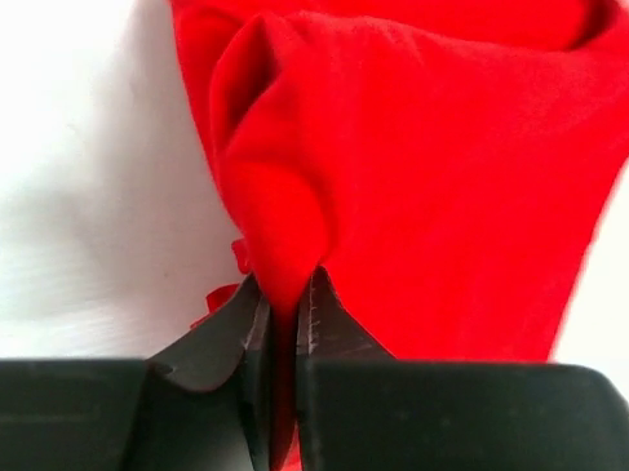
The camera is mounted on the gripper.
**what's the real distance the point at (483, 114) to the point at (119, 98)**
About 14.0 centimeters.

**what depth is the point at (375, 354) at**
About 8.4 centimeters.

**Depth estimate for the point at (119, 98), please.**
About 16.4 centimeters.

